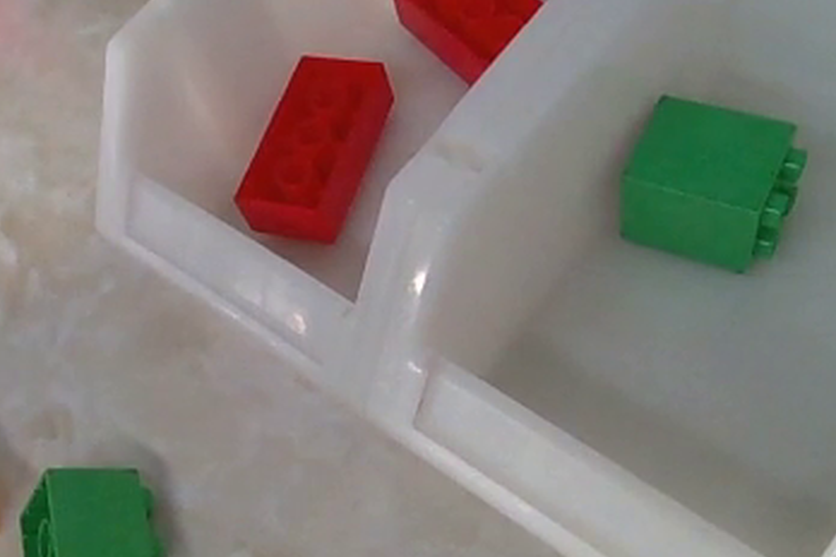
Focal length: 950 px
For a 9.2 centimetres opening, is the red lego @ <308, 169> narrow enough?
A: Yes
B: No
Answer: A
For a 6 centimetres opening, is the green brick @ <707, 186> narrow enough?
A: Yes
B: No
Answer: A
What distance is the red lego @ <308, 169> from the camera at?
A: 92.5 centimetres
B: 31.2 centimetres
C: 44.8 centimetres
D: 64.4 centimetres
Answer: B
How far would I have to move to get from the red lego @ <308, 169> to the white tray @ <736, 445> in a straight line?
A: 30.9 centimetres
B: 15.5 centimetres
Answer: B
